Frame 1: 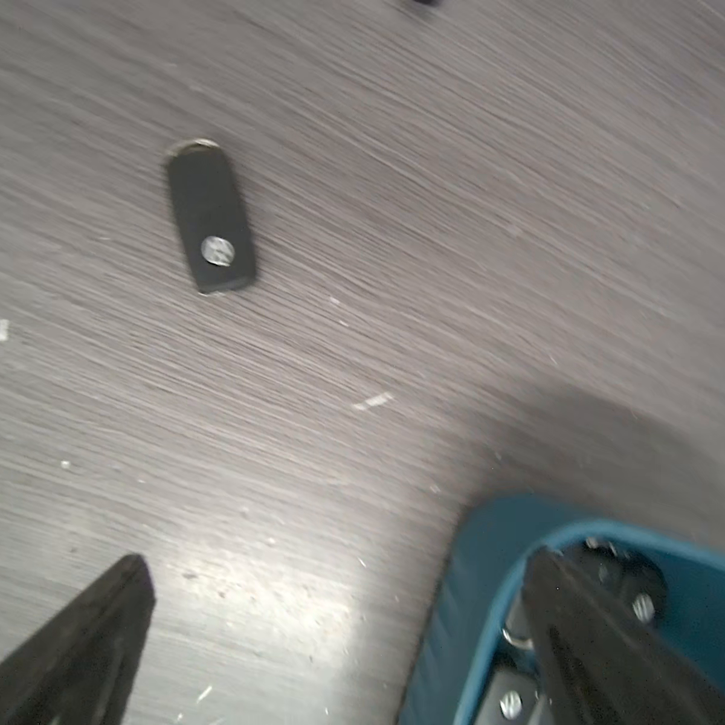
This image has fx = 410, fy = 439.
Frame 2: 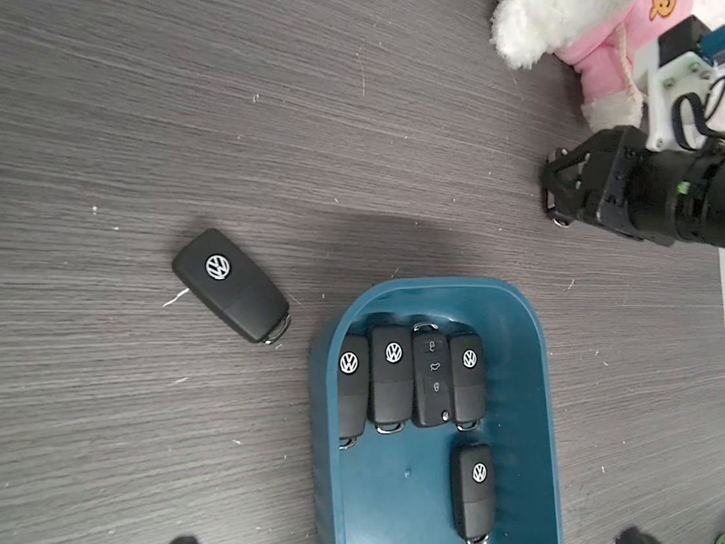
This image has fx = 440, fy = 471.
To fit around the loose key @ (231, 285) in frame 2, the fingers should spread 4 centimetres.
